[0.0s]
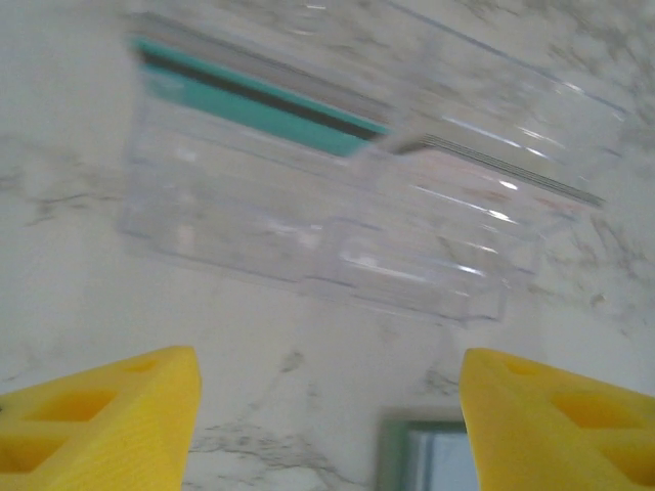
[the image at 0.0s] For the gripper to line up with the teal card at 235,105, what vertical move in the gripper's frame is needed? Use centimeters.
4.3 cm up
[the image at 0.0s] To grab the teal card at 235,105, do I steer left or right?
left
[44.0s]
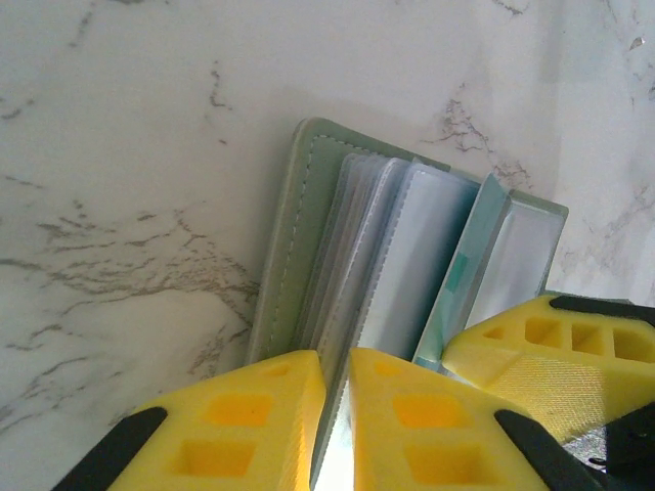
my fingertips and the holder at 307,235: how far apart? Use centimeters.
3.2 cm
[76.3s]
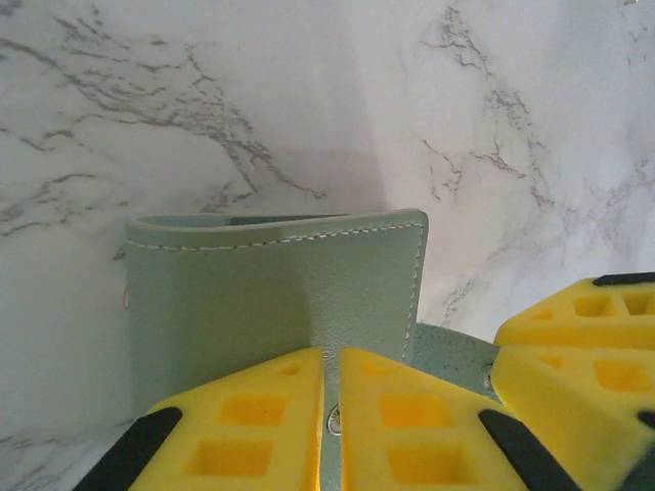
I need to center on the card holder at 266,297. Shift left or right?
left
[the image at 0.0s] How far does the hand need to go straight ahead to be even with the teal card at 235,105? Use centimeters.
9.0 cm
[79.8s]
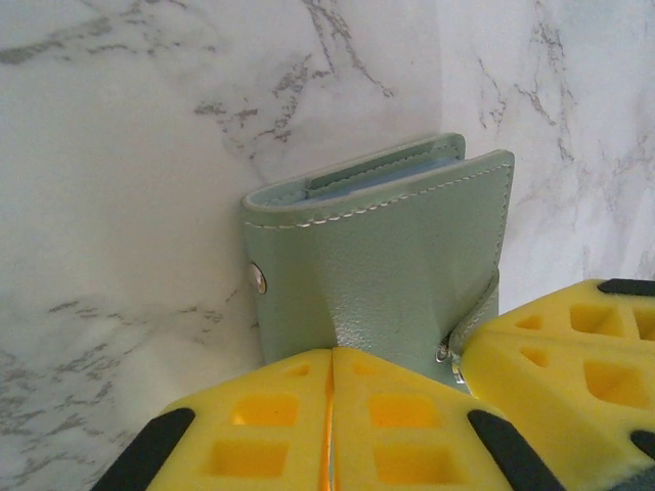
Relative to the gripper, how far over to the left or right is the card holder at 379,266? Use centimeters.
1.0 cm to the right
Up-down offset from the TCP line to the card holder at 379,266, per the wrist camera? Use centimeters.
2.5 cm up
